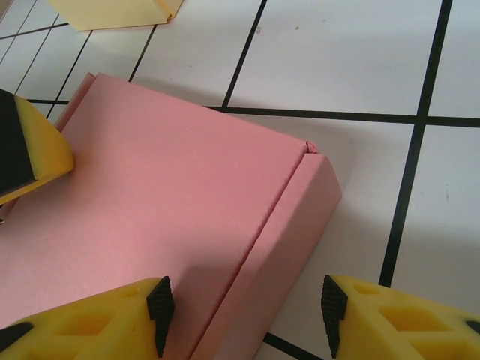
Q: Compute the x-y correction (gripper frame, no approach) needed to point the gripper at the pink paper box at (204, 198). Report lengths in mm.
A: It's 15 millimetres to the left and 21 millimetres up.
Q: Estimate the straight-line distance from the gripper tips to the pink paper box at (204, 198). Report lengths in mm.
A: Looks like 35 millimetres.
